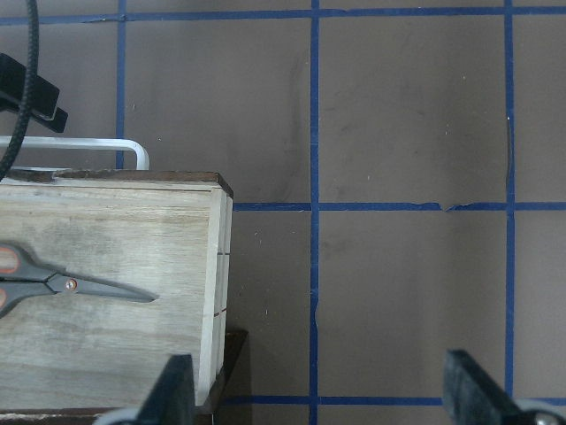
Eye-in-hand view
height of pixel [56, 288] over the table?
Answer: about 12.4 cm
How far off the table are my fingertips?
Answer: about 34.6 cm
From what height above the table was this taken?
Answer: about 50.7 cm
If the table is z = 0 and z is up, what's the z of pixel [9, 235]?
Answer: about 11.1 cm
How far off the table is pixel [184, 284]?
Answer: about 11.9 cm
